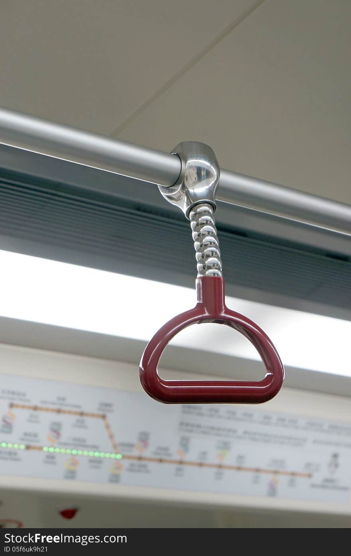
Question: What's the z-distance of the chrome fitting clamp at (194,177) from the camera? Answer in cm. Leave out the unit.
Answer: 72.9

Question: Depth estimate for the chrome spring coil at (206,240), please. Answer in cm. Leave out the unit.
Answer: 69.1

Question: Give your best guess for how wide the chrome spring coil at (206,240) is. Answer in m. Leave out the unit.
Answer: 0.021

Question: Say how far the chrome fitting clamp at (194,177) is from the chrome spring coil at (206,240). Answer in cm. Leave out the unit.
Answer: 7.2

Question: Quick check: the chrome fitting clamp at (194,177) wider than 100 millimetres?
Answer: no

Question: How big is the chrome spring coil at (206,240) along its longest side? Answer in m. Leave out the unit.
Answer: 0.064

